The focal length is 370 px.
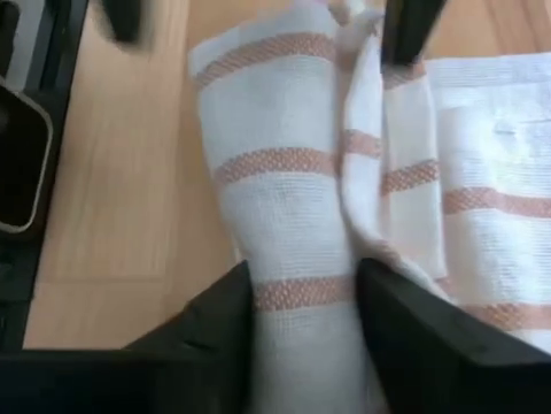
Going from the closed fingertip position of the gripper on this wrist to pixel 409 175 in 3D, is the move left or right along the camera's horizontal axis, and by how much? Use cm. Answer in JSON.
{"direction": "right", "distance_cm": 2.8}

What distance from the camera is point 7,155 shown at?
0.354 feet

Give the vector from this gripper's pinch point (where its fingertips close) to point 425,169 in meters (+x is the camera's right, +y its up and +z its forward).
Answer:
(0.033, 0.030, 0.000)

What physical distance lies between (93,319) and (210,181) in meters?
0.054

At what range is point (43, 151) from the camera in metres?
0.121

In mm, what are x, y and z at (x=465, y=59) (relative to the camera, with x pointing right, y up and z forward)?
(65, 50, 126)

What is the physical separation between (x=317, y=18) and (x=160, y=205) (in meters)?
0.074

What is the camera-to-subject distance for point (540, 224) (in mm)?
108

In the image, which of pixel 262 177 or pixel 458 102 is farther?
pixel 458 102

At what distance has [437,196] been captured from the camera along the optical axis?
0.350ft

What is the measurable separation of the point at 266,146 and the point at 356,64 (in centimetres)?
4.1

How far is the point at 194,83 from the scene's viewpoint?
11.9 centimetres

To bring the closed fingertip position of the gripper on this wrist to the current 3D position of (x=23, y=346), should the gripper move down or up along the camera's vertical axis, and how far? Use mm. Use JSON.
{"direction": "down", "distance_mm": 22}

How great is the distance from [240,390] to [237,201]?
46 mm

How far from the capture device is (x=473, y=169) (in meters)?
0.110

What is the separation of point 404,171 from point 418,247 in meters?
0.023

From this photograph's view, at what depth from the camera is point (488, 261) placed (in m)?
0.102

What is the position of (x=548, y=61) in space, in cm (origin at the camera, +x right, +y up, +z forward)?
(9.2, 4.9, 12.3)

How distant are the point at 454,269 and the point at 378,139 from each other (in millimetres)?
43

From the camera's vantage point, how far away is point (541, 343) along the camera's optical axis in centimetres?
9.7

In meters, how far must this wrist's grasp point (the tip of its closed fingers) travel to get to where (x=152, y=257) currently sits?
0.049

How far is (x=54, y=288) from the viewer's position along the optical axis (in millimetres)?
112

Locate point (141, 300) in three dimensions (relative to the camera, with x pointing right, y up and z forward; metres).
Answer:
(-0.040, -0.028, 0.109)
